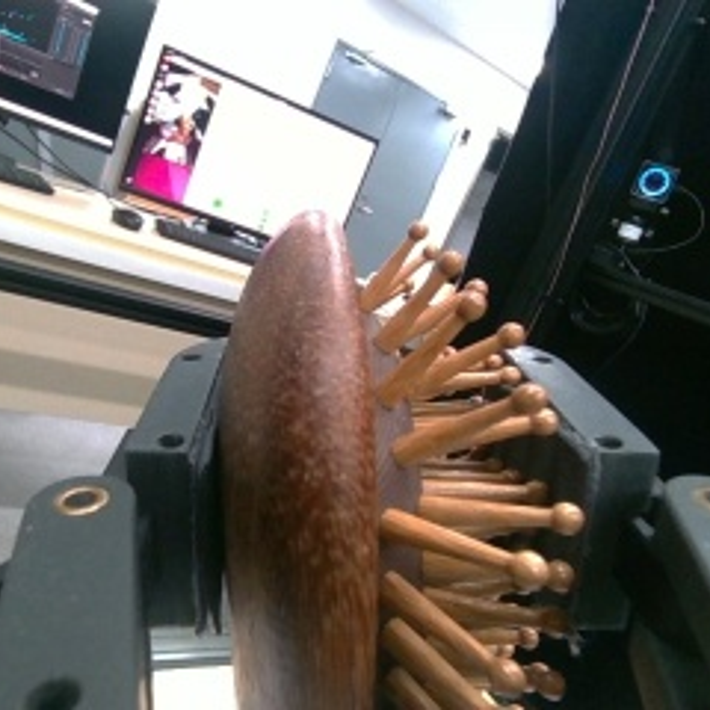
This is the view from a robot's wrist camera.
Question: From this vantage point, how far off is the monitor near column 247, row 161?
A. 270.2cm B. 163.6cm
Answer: B

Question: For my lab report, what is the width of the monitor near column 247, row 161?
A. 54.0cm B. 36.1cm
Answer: B

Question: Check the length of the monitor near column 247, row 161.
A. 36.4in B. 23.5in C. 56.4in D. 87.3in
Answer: B

